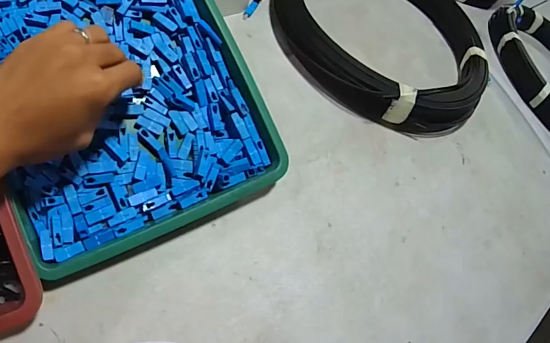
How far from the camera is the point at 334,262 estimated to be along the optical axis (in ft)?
1.217

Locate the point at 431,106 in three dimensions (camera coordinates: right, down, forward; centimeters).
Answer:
(18.1, -6.7, 44.0)

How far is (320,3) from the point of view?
553 mm

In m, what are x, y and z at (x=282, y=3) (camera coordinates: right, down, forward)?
(0.018, -0.202, 0.475)

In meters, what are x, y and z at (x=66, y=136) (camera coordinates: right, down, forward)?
(-0.131, -0.022, 0.235)

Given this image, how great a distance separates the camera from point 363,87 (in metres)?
0.429

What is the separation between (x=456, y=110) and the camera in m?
0.466

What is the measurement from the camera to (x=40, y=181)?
28.8cm

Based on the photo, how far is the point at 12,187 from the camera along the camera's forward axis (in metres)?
0.269

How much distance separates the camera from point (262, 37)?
1.584ft

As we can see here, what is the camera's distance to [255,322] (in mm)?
326

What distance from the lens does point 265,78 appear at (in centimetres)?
45.6
